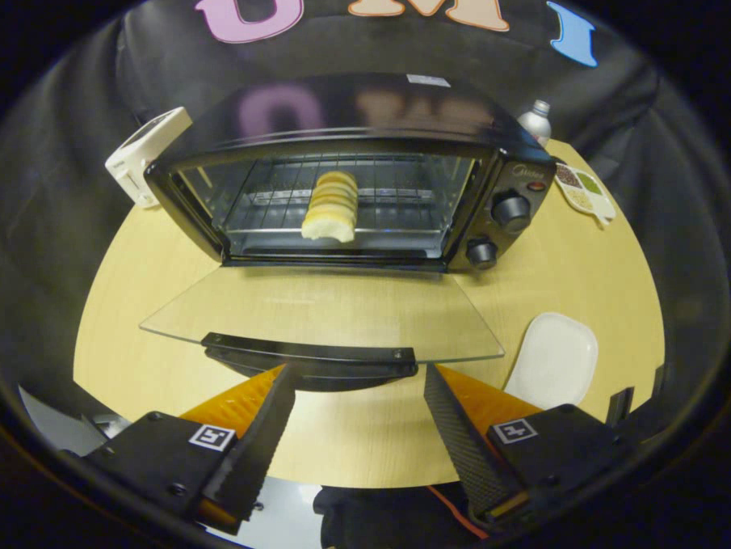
width of the food (inches) ... 2
point-to-point distance the round wooden bench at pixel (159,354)–the silver bottle at pixel (536,120) (inches) ... 27
est. distance the food at pixel (330,206) to the white oval dish at pixel (556,359) (inches) ... 13
